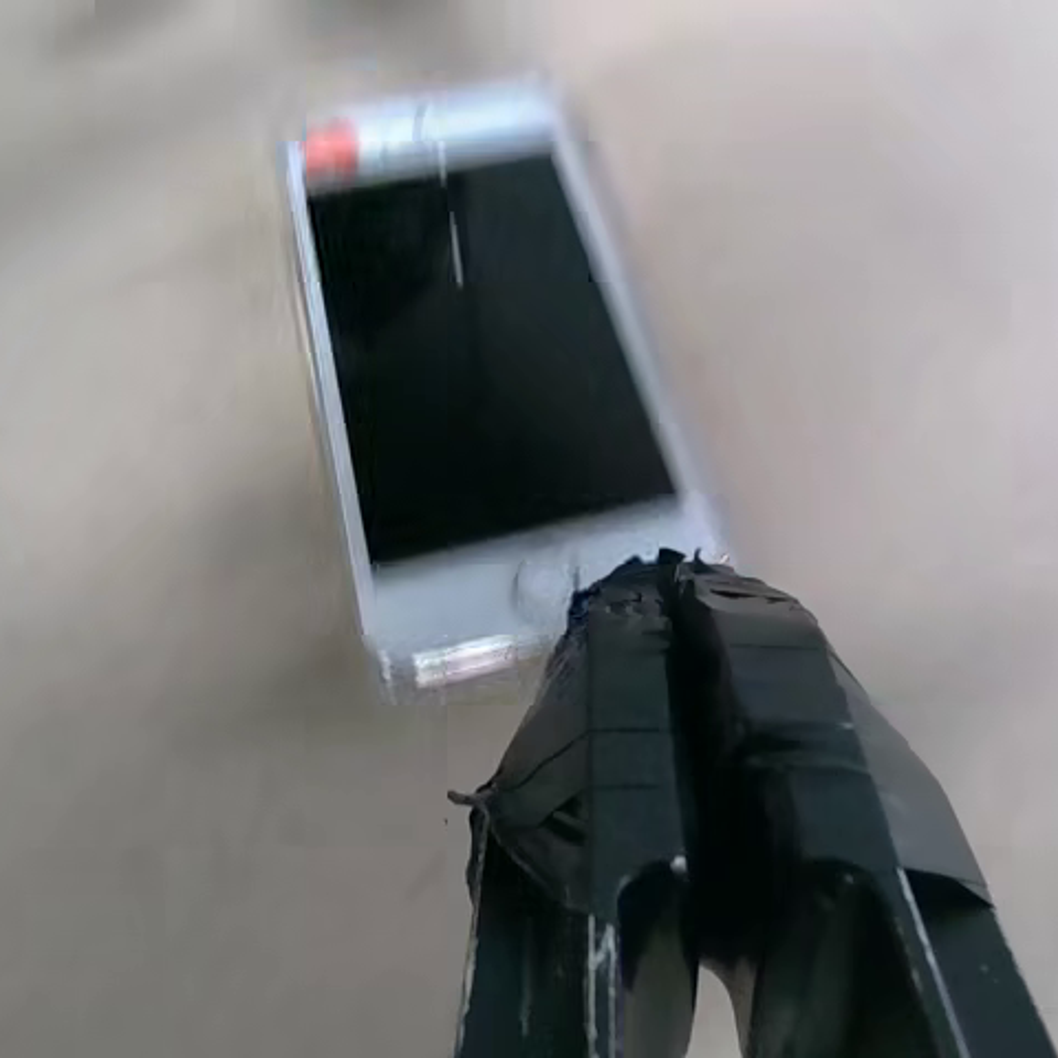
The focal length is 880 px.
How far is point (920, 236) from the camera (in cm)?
16.9
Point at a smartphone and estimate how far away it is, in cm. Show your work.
Location: (560, 497)
Opposite edges: (320, 421), (639, 319)
Apparent span = sqrt((639 - 320)^2 + (421 - 319)^2) = 335 px
True span: about 6.0 cm
Distance = focal length * true span / apparent span = 880 * 6.0 / 335 = 15.8 cm
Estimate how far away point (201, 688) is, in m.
0.14
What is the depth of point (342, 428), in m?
0.15
